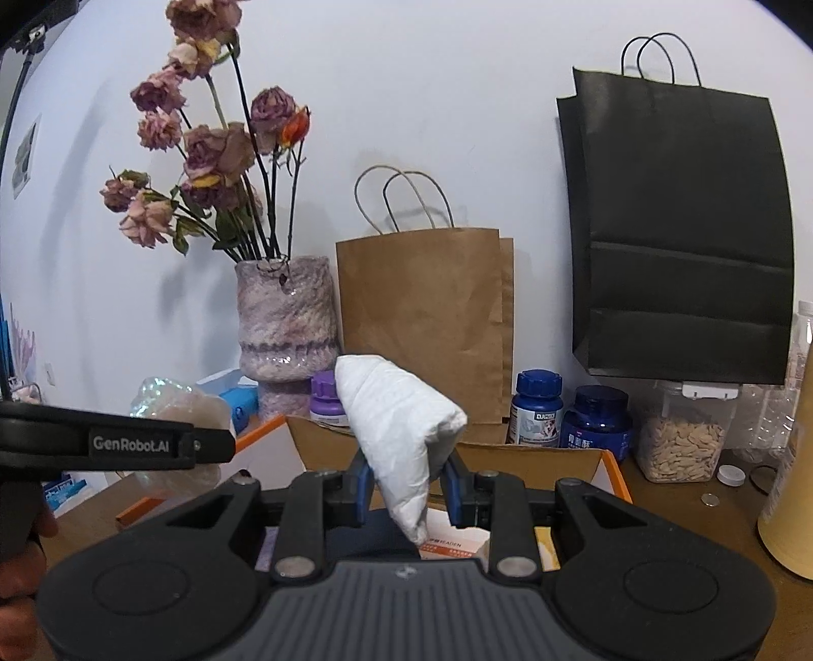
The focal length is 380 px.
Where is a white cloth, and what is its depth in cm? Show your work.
Position in the image: (407, 427)
Edges: (366, 457), (464, 412)
Size in pixels = √((464 − 366)² + (457 − 412)²) = 108 px
True size ≈ 3.4 cm
Distance from the camera = focal length × true size / size in pixels = 380 × 3.4 / 108 = 12.0 cm
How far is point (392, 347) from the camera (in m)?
0.434
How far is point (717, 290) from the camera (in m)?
0.272
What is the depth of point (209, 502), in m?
0.075
